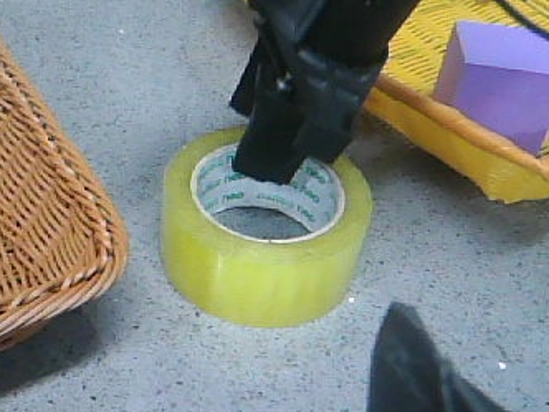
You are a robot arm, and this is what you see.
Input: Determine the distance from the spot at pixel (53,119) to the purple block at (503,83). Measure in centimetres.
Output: 26
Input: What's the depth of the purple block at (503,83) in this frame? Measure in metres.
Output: 0.49
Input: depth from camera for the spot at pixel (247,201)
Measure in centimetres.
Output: 48
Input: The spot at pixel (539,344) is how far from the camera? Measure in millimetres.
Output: 438
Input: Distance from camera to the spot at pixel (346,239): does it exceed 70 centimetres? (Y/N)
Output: N.
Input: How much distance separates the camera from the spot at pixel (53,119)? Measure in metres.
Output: 0.42
